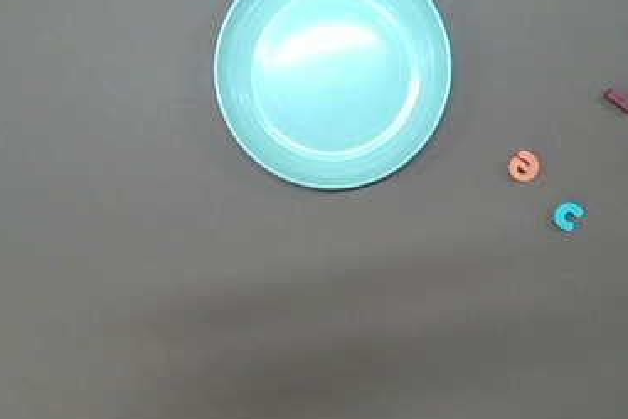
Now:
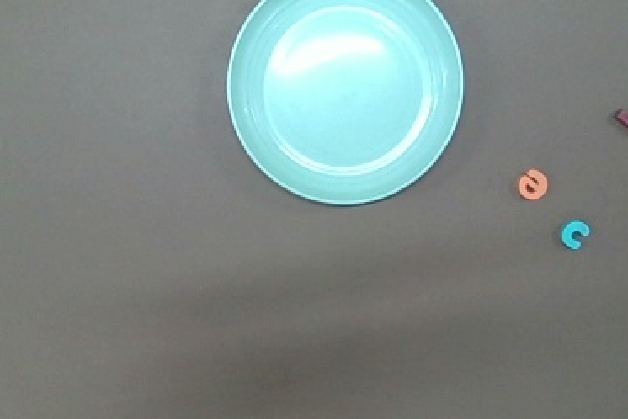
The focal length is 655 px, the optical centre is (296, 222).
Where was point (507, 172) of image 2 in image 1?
[498, 154]
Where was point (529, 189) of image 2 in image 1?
[520, 171]
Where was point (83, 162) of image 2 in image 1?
[72, 152]
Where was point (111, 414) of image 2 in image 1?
[106, 405]
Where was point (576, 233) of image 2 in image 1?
[569, 214]
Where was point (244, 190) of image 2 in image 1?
[234, 178]
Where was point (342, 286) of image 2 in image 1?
[334, 273]
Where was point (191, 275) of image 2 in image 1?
[182, 263]
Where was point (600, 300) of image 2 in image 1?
[594, 282]
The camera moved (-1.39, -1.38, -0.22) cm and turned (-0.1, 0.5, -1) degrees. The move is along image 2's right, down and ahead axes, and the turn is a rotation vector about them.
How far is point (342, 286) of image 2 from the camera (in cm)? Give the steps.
In image 1: (334, 273)
Lens distortion: small
With the camera's turn undone = (334, 273) rotated by (0.1, -0.5, 1) degrees = (327, 272)
Shift in x = 327 - 342 = -15 px
Pixels from centre = 327 - 296 = 31 px
Depth = (focal length * move right - pixels from centre * move ahead) / shift = (655 * (-1.39) - 31 * (-0.22)) / (-15) = (-910.45 - (-6.82)) / (-15) = -903.63 / (-15) = 60.2 cm
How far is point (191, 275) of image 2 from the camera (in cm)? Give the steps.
In image 1: (182, 263)
Lens distortion: small
With the camera's turn undone = (182, 263) rotated by (0.1, -0.5, 1) degrees = (175, 260)
Shift in x = 175 - 191 = -16 px
Pixels from centre = 175 - 296 = -121 px
Depth = (focal length * move right - pixels from centre * move ahead) / shift = (655 * (-1.39) - (-121) * (-0.22)) / (-16) = (-910.45 - 26.62) / (-16) = -937.07 / (-16) = 58.6 cm
